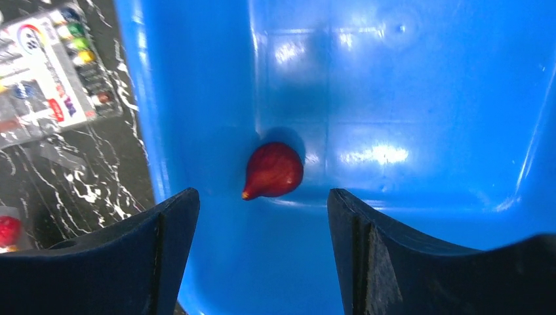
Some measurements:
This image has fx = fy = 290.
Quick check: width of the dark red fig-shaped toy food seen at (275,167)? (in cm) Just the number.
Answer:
4.7
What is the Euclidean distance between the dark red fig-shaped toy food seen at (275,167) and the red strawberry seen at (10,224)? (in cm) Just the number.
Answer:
34.3
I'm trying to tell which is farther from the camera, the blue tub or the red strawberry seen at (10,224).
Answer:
red strawberry
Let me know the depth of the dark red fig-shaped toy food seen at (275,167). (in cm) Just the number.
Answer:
23.0
